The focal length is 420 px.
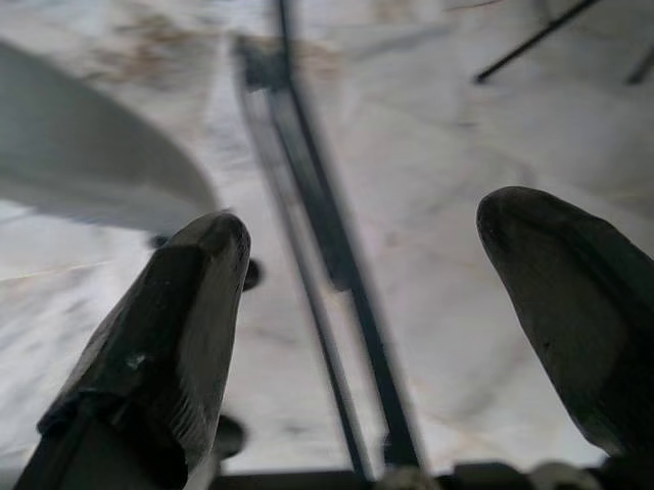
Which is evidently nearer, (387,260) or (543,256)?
(543,256)

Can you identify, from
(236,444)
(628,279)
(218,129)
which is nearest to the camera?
(628,279)

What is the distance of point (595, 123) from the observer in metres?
1.030

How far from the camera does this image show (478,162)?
96.7 centimetres

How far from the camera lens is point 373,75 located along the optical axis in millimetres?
1029

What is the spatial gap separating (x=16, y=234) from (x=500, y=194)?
1022mm

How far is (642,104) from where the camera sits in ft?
3.478

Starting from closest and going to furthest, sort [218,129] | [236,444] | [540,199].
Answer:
[540,199], [236,444], [218,129]

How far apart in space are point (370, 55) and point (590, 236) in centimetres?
108.9

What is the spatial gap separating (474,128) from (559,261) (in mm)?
1017

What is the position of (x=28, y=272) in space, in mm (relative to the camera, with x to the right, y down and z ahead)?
(-604, 65, 830)

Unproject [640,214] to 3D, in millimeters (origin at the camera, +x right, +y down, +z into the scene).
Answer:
(727, -58, 949)

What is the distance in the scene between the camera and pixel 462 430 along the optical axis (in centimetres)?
79.1

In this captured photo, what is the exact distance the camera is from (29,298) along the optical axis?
0.814 m

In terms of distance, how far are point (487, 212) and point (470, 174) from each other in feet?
3.015

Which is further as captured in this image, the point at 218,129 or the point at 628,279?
the point at 218,129

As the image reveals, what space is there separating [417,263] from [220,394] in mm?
839

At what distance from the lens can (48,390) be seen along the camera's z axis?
761 mm

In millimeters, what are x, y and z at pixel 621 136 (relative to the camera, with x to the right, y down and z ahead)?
(736, -259, 1021)

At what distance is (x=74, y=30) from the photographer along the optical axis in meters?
1.020

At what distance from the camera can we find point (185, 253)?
71mm

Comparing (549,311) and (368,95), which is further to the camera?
(368,95)

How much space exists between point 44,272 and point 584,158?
4.047 ft
